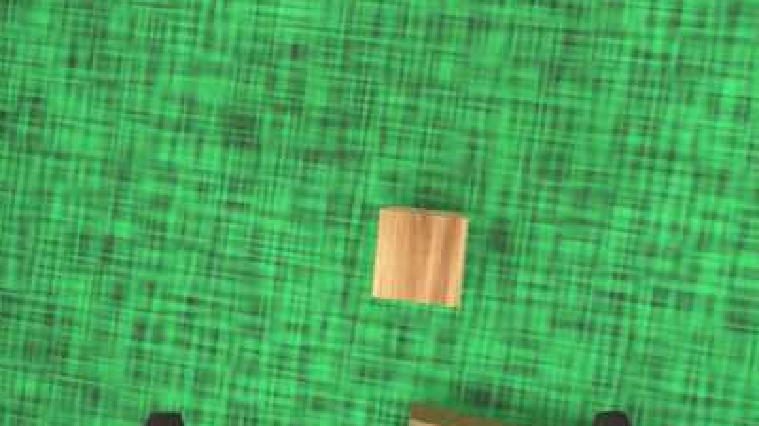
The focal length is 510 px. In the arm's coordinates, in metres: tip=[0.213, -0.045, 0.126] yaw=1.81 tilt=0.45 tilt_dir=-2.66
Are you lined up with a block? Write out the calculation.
Block: at (419, 256)
Spot straight below the gripper: (410, 348)
Error right in the picture ≈ 0.004 m
Error up in the picture ≈ 0.032 m
Picture right, in the arm's axes = (cos(yaw), sin(yaw)) = (cos(1.81), sin(1.81)) = (-0.237, 0.972)
Picture up, in the arm's axes = (-sin(yaw), cos(yaw)) = (-0.972, -0.237)
Move = error right · picture right + error up · picture up = 0.004 · (-0.237, 0.972) + 0.032 · (-0.972, -0.237) = (-0.032, -0.004) m
Goal = tip + move = (0.213, -0.045) + (-0.032, -0.004) = (0.181, -0.049) m
Length of the move = √((-0.032)² + (-0.004)²) = 0.032 m
Lined up (within 0.02 m)? 0.032 ≥ 0.02, so no
